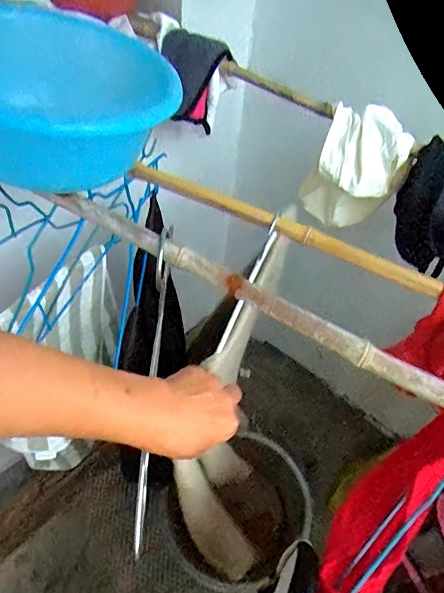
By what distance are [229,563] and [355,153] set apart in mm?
996

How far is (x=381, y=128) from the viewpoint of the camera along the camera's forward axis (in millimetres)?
621

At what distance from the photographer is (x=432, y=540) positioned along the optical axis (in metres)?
0.638

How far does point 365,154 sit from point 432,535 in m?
0.571

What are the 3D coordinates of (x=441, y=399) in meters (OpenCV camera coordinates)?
(0.182, 0.086, 0.356)

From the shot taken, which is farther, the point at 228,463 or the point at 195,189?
the point at 228,463

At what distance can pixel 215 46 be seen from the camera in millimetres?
650

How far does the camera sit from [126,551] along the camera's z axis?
3.386 feet

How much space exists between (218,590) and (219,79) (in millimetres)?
1108

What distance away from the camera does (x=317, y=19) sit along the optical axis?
0.884m

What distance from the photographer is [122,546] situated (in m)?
1.038

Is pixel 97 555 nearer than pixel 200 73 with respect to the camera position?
No

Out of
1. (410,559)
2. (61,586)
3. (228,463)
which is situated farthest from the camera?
(228,463)

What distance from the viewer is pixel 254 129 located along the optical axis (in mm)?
1054

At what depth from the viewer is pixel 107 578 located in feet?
3.327

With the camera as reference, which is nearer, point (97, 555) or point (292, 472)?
point (97, 555)

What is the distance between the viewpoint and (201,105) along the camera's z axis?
2.317ft

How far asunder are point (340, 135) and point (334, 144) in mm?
15

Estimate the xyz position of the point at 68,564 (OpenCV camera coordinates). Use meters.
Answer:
(-0.361, 0.630, 1.009)

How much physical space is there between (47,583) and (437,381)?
1.032m

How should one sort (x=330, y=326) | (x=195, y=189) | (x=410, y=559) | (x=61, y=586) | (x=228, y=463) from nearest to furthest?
(x=330, y=326), (x=195, y=189), (x=410, y=559), (x=61, y=586), (x=228, y=463)

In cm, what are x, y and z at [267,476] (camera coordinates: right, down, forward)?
(12.9, 50.4, 120.1)

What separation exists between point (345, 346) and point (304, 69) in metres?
0.786
